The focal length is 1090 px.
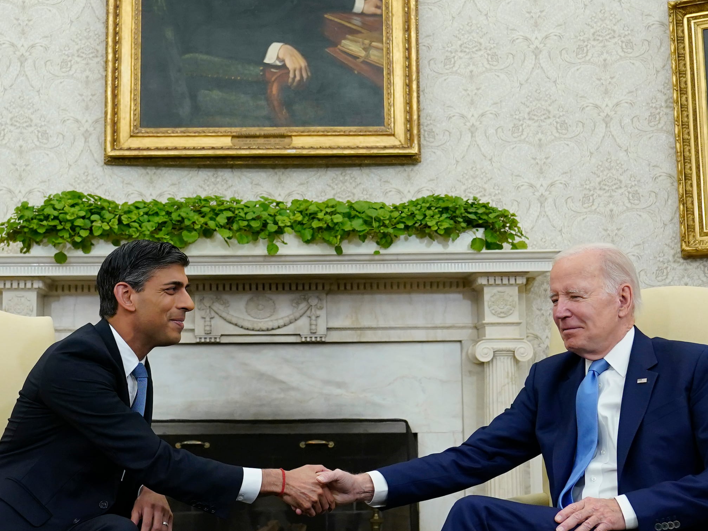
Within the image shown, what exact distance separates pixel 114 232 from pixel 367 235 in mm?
1148

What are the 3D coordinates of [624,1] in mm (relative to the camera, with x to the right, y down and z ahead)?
(1330, -1306, 5530)

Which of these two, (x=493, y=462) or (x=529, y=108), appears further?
(x=529, y=108)

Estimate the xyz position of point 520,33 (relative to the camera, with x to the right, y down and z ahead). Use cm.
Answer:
(82, -116, 555)

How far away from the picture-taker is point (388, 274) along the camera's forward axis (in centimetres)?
504

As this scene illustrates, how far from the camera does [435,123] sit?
552 cm

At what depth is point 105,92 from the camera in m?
5.36

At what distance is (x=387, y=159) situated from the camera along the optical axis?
17.8ft

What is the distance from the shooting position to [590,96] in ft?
18.0

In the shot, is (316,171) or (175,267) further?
(316,171)

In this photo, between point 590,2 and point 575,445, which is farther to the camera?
point 590,2

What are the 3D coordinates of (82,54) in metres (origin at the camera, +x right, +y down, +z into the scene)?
(-1.36, -1.06, 5.41)

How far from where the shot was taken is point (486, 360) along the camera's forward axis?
5.10 metres

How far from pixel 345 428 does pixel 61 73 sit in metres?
2.25

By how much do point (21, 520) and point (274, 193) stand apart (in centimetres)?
291

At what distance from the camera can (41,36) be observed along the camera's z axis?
17.7 ft

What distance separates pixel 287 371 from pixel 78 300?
1047 mm

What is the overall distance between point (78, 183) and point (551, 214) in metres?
2.34

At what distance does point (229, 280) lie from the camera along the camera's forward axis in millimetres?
5088

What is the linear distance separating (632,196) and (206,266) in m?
2.12

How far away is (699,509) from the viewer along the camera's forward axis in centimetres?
273
